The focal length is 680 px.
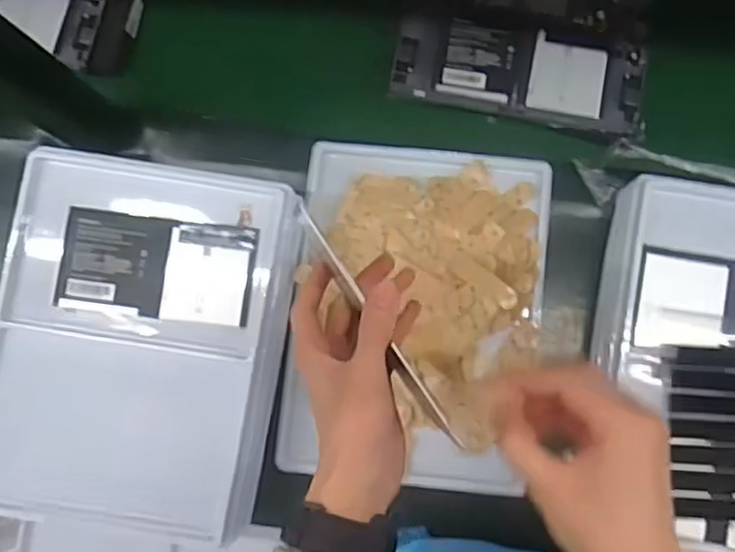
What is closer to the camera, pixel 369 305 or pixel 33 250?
pixel 369 305

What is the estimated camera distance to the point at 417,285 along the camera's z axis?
66.2 centimetres

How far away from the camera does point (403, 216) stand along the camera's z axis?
0.676m

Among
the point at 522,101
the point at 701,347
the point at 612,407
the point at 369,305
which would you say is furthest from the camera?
the point at 522,101

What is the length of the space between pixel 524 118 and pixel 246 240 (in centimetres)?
30.4

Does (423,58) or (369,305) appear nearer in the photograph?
(369,305)

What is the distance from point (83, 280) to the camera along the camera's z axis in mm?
634

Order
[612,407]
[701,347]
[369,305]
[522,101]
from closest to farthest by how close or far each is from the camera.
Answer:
[612,407] < [369,305] < [701,347] < [522,101]

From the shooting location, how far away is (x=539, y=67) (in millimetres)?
676

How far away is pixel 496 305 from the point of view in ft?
2.115

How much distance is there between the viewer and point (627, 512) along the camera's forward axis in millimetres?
350

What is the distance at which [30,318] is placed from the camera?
638 mm

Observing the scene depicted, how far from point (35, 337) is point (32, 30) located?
31.8 centimetres

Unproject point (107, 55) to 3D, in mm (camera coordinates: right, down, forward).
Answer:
(-271, -234, 728)

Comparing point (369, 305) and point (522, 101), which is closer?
point (369, 305)

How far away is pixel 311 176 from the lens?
2.280ft

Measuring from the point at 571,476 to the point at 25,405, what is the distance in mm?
514

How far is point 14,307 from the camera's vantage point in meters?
0.640

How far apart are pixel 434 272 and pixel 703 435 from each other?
28.1 cm

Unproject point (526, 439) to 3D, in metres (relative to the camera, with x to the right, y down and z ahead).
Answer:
(0.089, 0.090, 0.376)

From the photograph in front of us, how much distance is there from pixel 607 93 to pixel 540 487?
455 millimetres

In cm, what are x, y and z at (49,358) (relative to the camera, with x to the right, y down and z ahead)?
(-29.5, 7.6, 66.7)

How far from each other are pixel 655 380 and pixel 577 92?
0.967ft
